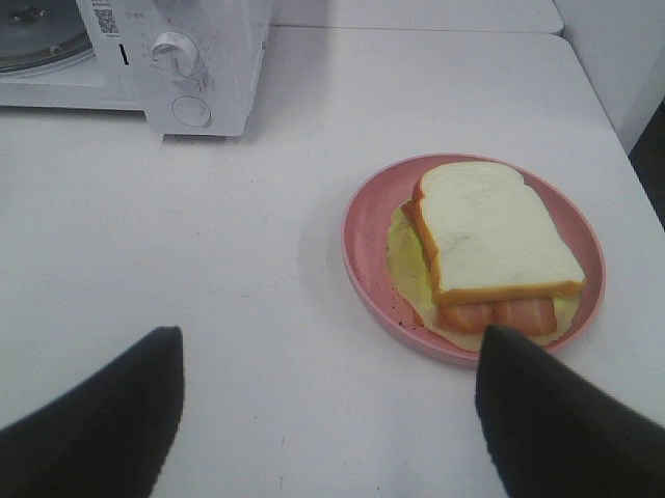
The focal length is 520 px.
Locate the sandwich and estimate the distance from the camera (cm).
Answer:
(499,233), 39.1 cm

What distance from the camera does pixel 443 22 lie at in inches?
27.39

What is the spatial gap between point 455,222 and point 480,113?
22.1cm

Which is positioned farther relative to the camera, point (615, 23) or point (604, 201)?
point (615, 23)

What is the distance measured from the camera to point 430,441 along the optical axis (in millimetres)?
341

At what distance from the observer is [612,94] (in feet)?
1.85

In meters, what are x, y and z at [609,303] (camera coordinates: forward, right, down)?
(0.413, 0.218, 0.059)

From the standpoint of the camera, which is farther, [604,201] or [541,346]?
[604,201]

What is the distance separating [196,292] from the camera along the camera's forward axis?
0.41 metres

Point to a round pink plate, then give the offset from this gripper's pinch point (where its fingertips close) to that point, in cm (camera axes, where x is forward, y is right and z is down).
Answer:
[358,239], offset (31.5, 2.2, -2.2)

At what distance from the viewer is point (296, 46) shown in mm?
655

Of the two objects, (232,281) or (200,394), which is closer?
(200,394)

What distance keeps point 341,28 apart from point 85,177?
37.7 centimetres

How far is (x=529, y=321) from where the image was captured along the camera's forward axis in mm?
372

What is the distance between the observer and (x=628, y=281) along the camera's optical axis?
0.43 metres

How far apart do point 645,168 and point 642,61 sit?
11.1 centimetres

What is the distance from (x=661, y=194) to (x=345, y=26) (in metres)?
0.42

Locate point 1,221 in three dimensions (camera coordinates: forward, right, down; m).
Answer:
(0.462, -0.291, -0.006)

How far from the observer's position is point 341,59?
0.64 meters
